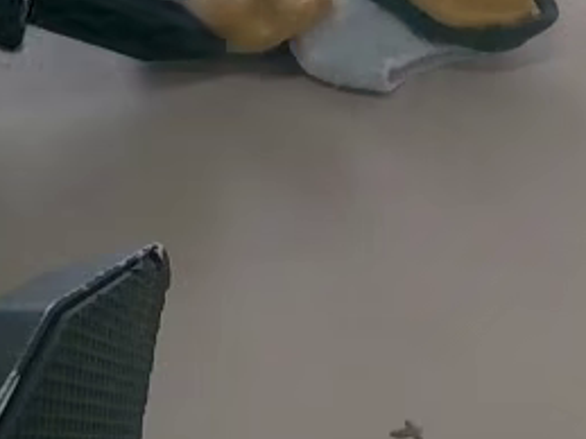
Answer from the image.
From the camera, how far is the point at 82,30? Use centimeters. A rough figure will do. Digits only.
33
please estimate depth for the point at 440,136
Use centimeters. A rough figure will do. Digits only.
34
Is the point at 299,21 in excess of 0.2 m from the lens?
Yes
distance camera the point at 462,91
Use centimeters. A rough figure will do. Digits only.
36
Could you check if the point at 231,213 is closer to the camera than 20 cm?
No
